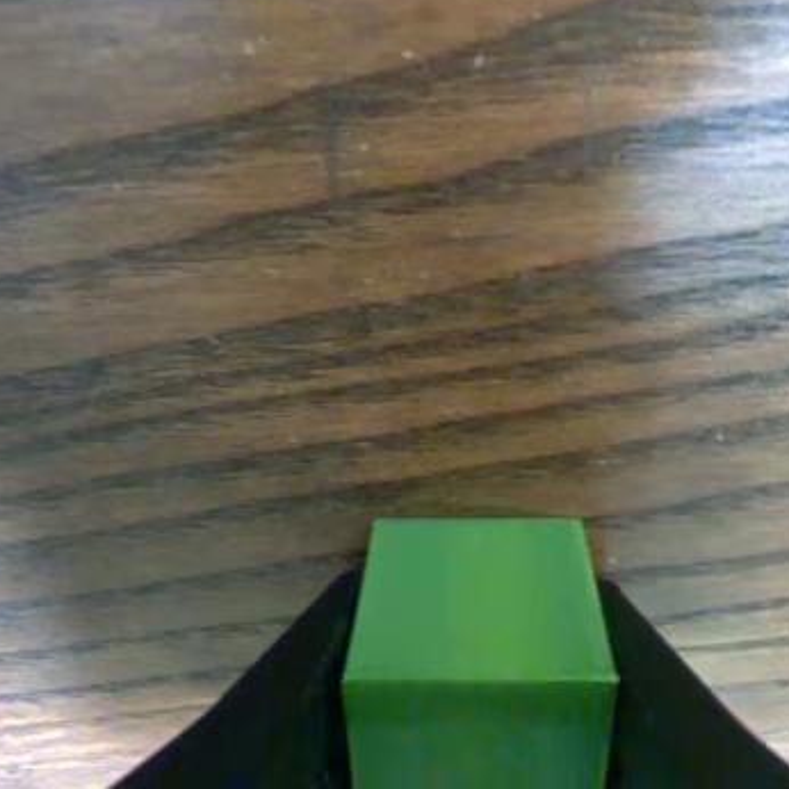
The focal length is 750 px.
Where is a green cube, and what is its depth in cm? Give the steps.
Location: (482, 671)
Edges: (350, 653), (609, 653)
Span in the image = 609 − 350 = 259 px
Physical span ≈ 2.5 cm
Depth = focal length × physical span ÷ span in the image = 750 × 2.5 ÷ 259 = 7.2 cm
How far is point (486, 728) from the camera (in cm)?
7.0
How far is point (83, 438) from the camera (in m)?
0.09
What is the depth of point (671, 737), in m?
0.06
